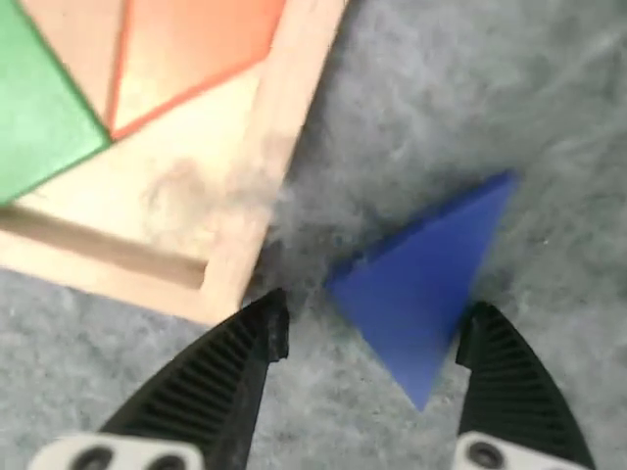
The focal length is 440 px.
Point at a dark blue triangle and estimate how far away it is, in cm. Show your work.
Pixel: (421, 284)
Opposite edges: (366, 251), (469, 293)
Apparent size = √((469 − 366)² + (293 − 251)²) = 111 px
Actual size ≈ 2.8 cm
Distance = focal length × actual size ÷ apparent size = 440 × 2.8 ÷ 111 = 11.1 cm
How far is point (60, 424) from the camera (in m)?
0.14
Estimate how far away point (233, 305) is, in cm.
10.8
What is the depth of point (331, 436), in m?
0.14
